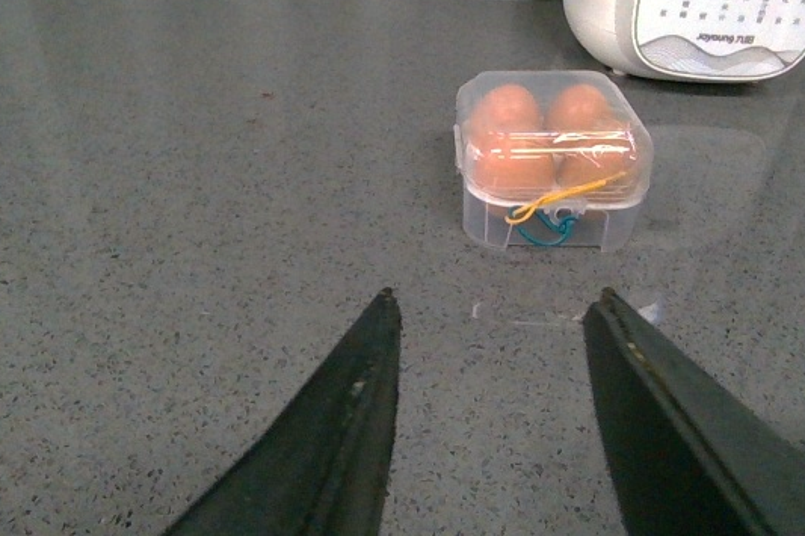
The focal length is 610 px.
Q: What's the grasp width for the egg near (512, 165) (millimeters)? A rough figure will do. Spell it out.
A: Forty millimetres.
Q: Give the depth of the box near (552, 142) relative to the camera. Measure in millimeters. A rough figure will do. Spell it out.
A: Three hundred one millimetres.
